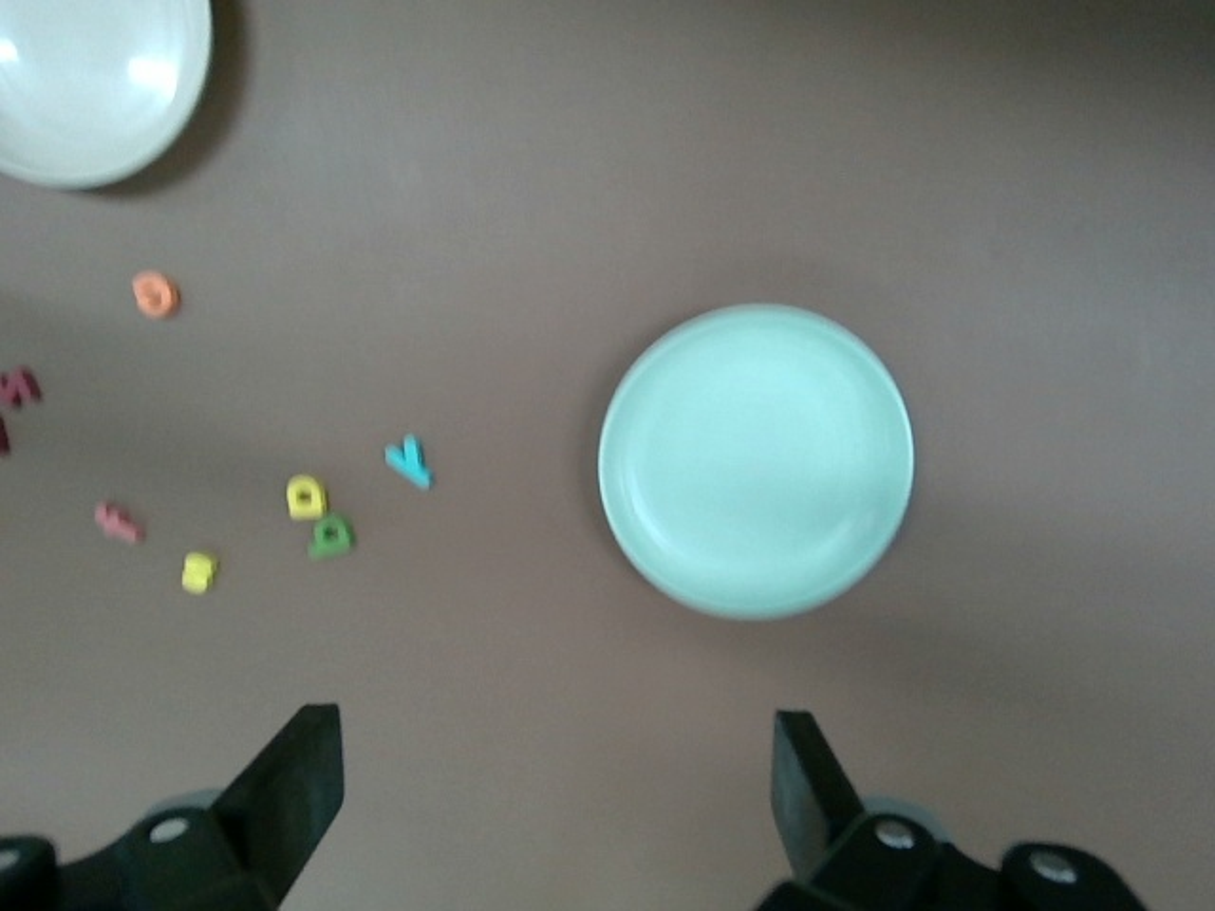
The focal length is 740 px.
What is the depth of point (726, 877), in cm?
55.4
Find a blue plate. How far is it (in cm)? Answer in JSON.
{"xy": [756, 464], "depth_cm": 48.5}
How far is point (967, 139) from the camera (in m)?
0.45
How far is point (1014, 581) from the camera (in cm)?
49.7
